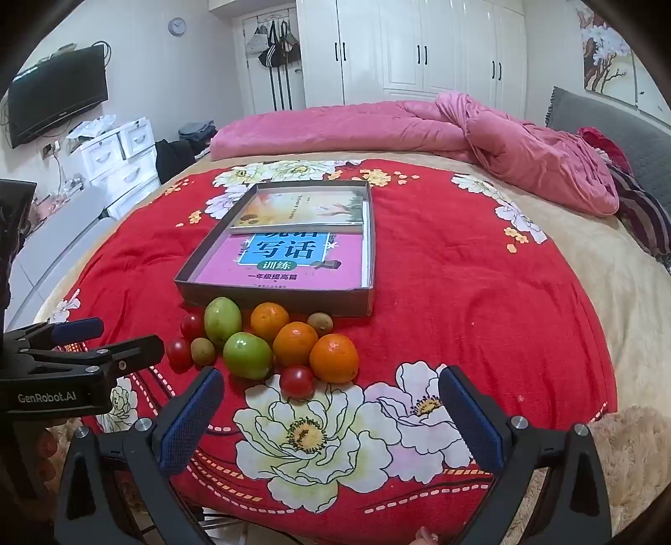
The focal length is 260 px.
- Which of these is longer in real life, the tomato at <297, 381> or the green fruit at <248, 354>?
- The green fruit.
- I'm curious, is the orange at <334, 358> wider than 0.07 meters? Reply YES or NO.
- NO.
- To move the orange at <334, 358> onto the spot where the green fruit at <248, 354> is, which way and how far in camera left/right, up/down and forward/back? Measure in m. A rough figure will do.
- Left by 0.07 meters / up by 0.00 meters / back by 0.00 meters.
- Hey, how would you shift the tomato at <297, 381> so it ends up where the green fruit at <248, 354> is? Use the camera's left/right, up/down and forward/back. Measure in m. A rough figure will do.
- Left by 0.04 meters / up by 0.02 meters / back by 0.00 meters.
